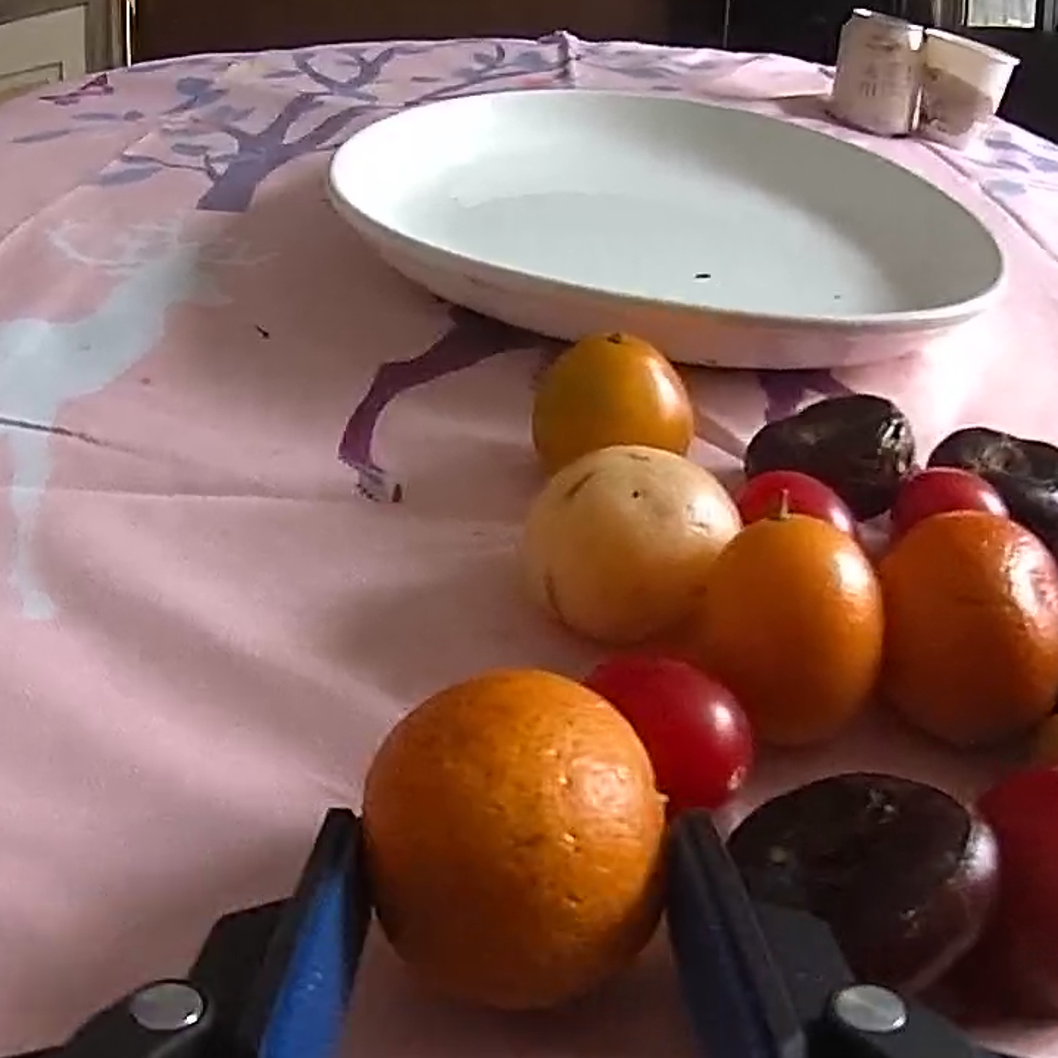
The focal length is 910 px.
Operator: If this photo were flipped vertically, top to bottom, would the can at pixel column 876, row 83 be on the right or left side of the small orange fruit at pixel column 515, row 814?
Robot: Right.
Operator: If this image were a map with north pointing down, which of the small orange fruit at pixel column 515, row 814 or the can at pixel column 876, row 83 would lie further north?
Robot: The small orange fruit.
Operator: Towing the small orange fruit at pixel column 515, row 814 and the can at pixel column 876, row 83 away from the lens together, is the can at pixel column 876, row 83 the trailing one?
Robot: No.
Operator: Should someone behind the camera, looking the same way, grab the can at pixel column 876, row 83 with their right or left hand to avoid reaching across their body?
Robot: Right.
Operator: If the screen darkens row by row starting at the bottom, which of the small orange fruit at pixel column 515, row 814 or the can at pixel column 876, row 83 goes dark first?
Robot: The small orange fruit.
